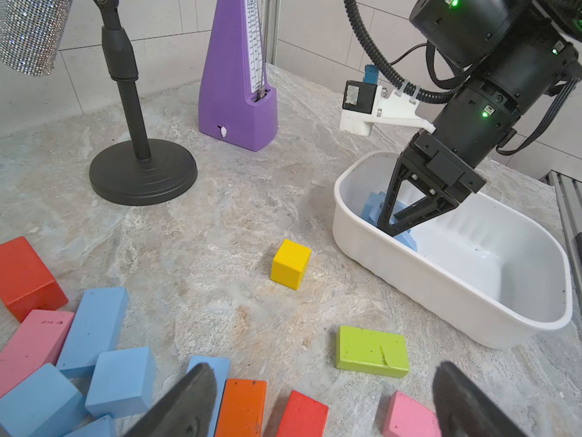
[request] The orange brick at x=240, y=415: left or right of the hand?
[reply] Should be left.
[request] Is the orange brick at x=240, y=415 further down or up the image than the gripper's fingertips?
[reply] The orange brick at x=240, y=415 is further down in the image.
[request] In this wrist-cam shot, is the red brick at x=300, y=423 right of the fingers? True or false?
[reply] false
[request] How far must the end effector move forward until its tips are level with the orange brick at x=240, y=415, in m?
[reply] 0.048 meters or so.
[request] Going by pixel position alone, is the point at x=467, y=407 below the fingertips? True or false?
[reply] True.
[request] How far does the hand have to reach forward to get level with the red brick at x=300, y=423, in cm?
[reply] I'd say 4.8 centimeters.
